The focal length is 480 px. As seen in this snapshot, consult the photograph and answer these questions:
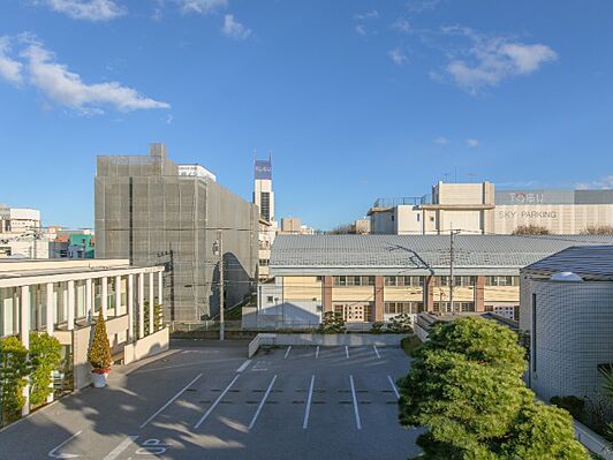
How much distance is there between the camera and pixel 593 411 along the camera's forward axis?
1217cm

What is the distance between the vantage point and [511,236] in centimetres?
4208

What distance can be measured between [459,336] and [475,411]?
6.73ft

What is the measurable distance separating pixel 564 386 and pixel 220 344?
22.8m

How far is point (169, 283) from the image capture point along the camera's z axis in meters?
37.4

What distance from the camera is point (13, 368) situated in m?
15.5

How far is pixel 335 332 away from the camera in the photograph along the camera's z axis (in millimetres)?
31026

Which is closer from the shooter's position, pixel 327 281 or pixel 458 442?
pixel 458 442

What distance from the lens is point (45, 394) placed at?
17.1m

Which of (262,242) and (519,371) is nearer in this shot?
(519,371)

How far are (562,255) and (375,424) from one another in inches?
451

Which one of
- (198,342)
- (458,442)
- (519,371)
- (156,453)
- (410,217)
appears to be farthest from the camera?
(410,217)

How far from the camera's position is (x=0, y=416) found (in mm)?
15116

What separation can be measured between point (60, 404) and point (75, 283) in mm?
6150

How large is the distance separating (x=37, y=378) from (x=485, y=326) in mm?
14979

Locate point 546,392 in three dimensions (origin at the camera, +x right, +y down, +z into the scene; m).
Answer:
(6.96, 4.71, 13.90)

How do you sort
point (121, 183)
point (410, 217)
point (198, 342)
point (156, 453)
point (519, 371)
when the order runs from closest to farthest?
point (519, 371) < point (156, 453) < point (198, 342) < point (121, 183) < point (410, 217)

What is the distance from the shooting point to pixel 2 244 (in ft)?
174

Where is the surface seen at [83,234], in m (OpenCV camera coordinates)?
(-35.20, 0.74, 75.90)

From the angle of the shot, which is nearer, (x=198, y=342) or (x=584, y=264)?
(x=584, y=264)

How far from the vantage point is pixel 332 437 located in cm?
1393

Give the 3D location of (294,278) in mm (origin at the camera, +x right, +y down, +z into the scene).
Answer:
(-905, 3631, 35970)

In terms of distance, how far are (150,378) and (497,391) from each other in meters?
17.1
